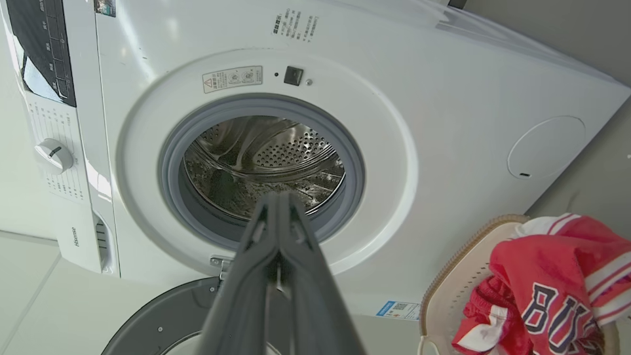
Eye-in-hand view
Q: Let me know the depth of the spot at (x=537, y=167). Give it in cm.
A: 54.1 centimeters
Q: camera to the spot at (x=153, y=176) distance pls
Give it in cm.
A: 50.2 centimeters
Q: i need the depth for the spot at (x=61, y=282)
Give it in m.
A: 1.114 meters
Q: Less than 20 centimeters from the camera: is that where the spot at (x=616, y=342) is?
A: nope
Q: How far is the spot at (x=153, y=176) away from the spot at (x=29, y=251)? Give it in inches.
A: 45.8 inches
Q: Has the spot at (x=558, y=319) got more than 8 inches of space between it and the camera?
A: yep
